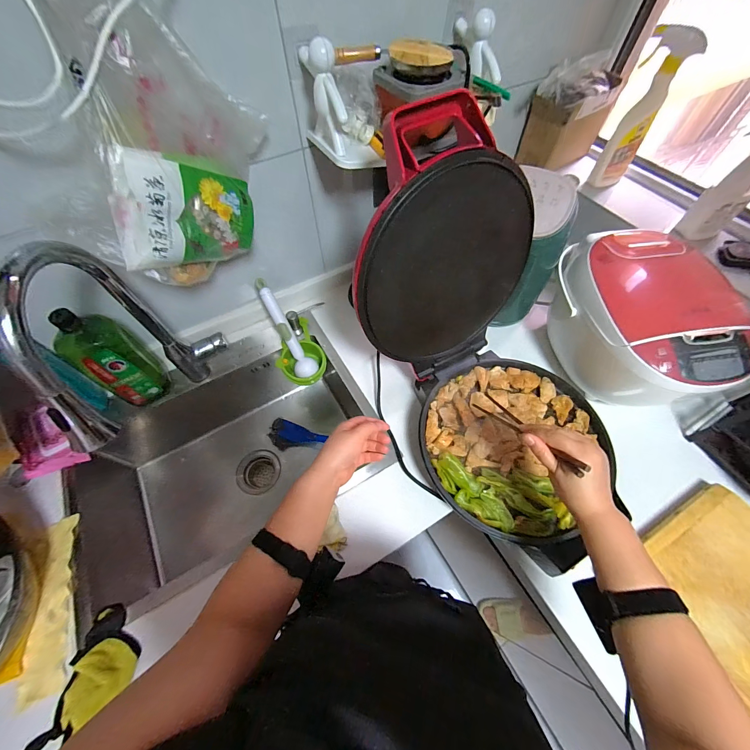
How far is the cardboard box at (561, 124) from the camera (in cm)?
79.3
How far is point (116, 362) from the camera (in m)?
0.58
